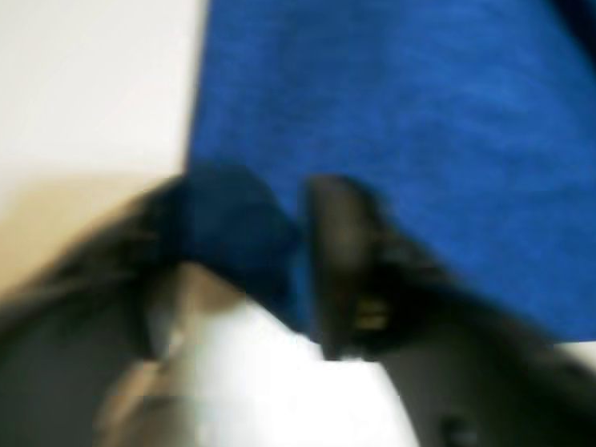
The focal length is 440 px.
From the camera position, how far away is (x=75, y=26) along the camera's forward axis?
4.00 inches

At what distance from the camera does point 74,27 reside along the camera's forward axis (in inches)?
3.99

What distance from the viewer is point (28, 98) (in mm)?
95

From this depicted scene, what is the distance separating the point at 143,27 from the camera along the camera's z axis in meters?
0.109
